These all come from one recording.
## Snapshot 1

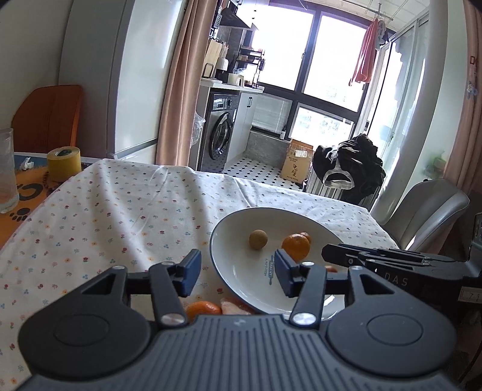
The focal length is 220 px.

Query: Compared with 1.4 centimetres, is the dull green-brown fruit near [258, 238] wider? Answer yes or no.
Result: Yes.
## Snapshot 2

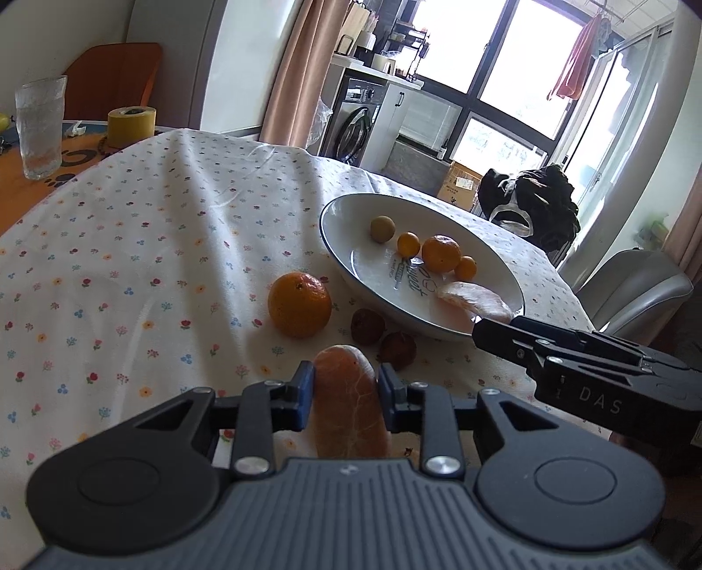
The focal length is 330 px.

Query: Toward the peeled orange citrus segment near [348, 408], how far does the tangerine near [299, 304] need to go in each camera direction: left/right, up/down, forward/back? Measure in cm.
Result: Right by 3.0 centimetres, down by 3.7 centimetres, back by 8.0 centimetres.
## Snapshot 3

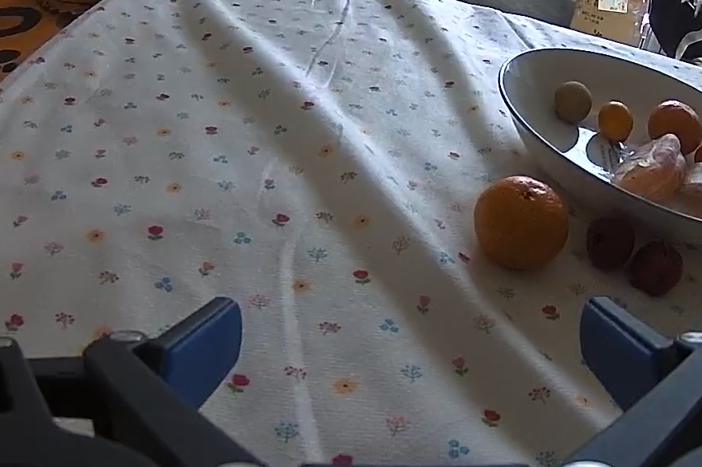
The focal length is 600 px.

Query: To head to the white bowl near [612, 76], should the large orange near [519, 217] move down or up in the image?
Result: Up.
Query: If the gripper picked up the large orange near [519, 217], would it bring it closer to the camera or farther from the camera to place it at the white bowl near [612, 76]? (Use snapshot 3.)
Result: Farther.
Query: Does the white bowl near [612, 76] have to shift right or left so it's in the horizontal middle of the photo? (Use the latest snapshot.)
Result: Left.
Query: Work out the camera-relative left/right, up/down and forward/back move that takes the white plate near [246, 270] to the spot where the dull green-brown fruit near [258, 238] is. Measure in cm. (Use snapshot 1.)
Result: Right by 1.8 centimetres, up by 3.6 centimetres, forward by 3.6 centimetres.
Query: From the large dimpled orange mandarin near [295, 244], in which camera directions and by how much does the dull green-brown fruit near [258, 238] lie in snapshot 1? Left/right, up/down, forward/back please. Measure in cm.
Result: Left by 5.0 centimetres, up by 0.8 centimetres, forward by 1.3 centimetres.
